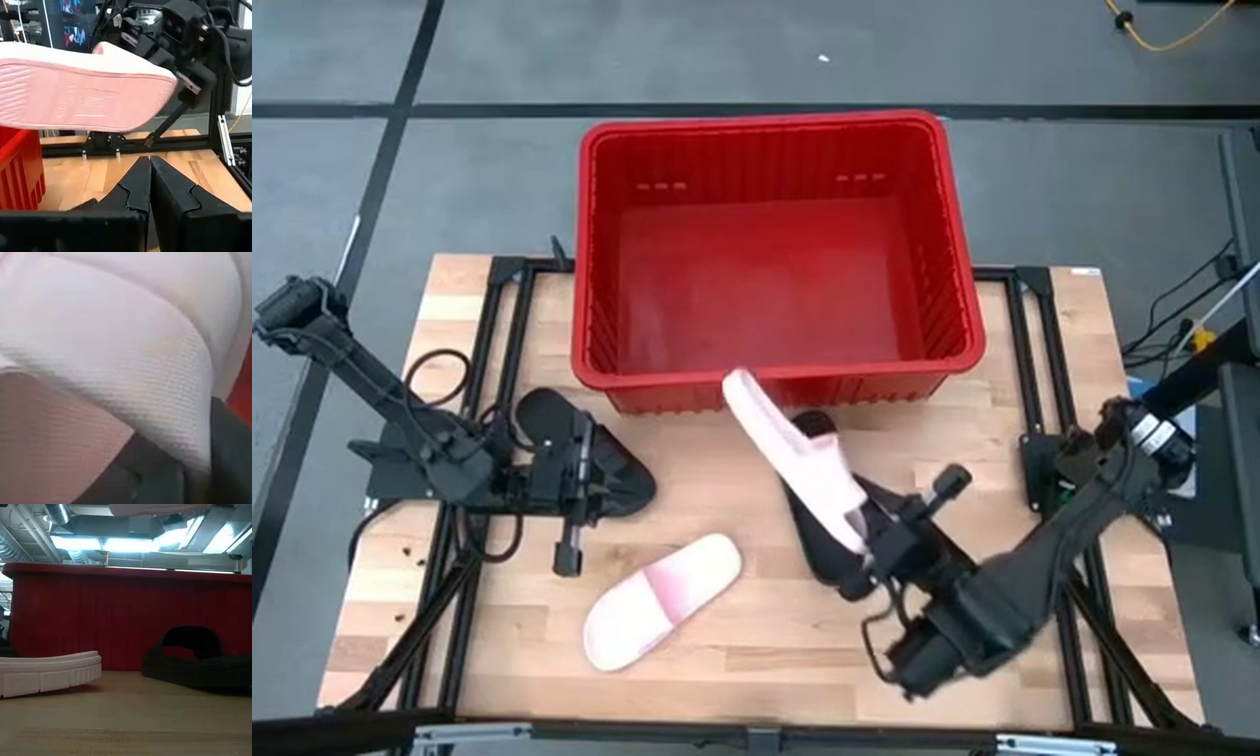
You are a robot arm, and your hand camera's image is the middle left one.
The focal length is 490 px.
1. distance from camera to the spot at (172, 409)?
~83 mm
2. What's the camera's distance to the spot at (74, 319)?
~85 mm
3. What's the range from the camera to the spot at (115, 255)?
~93 mm
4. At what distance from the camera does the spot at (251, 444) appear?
~77 mm
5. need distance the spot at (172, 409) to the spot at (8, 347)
~29 mm
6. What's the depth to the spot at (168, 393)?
~84 mm
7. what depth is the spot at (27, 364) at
~82 mm
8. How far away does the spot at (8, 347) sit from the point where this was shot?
~82 mm
